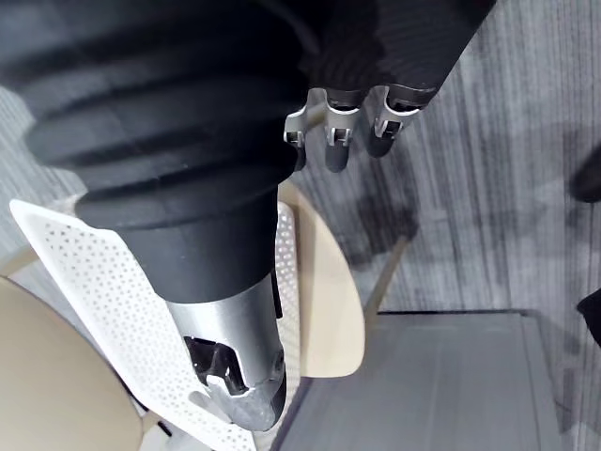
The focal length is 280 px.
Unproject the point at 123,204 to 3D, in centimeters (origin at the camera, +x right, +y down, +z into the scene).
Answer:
(-3.3, -0.6, 5.7)

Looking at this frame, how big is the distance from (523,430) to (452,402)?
0.417 feet

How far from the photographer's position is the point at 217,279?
0.218ft

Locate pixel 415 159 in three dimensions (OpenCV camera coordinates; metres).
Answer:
(0.269, -0.168, 0.621)

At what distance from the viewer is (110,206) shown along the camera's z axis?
5.8cm

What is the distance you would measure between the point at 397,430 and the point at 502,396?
231 millimetres

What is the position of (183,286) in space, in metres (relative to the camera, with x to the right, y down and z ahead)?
(-0.025, 0.012, 0.067)

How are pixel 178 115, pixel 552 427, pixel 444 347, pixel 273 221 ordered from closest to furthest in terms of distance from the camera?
pixel 178 115
pixel 273 221
pixel 552 427
pixel 444 347

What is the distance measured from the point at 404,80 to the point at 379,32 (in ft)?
0.054

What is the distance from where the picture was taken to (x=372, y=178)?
0.685 m

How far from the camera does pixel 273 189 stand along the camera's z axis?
66 mm

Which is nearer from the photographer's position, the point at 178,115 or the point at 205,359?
the point at 178,115

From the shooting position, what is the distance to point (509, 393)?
595mm

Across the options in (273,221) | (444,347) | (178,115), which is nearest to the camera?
(178,115)

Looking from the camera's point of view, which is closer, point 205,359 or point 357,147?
point 205,359

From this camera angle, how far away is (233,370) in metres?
0.077

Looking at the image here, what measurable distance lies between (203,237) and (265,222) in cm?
1.5

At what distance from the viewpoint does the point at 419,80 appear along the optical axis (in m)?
0.075

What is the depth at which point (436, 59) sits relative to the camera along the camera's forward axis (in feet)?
0.235

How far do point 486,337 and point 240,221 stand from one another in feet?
2.748

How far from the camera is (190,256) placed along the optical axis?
0.062 m
